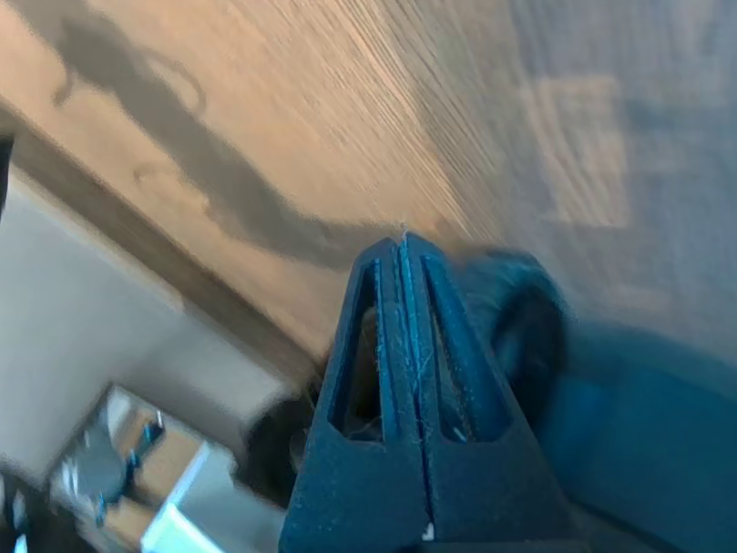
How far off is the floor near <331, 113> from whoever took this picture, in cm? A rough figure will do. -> 41
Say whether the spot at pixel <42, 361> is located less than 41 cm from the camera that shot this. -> No.
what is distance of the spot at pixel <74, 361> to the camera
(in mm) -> 822
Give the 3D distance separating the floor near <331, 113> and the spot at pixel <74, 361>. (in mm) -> 615
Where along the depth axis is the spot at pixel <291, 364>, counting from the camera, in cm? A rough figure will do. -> 108
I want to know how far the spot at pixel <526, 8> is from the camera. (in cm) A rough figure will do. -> 27
